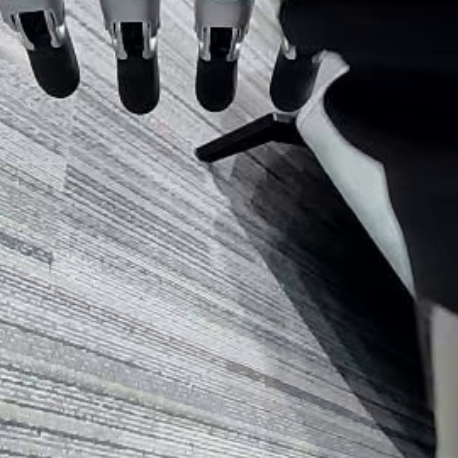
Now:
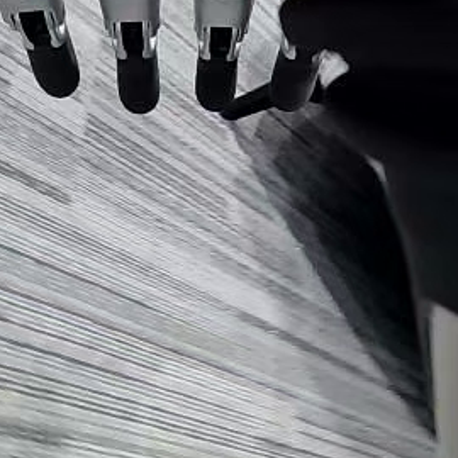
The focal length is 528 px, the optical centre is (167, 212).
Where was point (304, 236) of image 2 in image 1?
[285, 276]
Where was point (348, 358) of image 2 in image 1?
[336, 399]
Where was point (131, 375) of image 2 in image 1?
[123, 444]
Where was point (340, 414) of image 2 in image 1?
out of view
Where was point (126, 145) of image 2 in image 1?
[107, 195]
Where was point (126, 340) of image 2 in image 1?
[116, 405]
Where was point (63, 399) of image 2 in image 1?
out of view
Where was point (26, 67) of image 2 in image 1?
[5, 122]
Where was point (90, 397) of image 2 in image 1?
out of view
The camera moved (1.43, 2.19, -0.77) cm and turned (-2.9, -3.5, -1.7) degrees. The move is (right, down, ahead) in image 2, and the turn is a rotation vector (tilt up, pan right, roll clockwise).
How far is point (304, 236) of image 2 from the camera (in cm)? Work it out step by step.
Same point in image 1: (285, 276)
Lens distortion: small
With the camera's turn undone = (285, 276) rotated by (2.9, 3.5, 1.7) degrees = (317, 254)
Parallax in y = 254 - 236 = 18 px
Pixels from centre = 254 - 212 = 42 px
Depth = (focal length * move down - pixels from centre * move ahead) / parallax = (528 * 2.19 - 42 * (-0.77)) / 18 = (1156.32 - (-32.34)) / 18 = 1188.66 / 18 = 66.0 cm
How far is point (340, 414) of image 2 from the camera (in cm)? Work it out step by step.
Same point in image 1: out of view, so can't triangulate
Depth ~ 55.5 cm
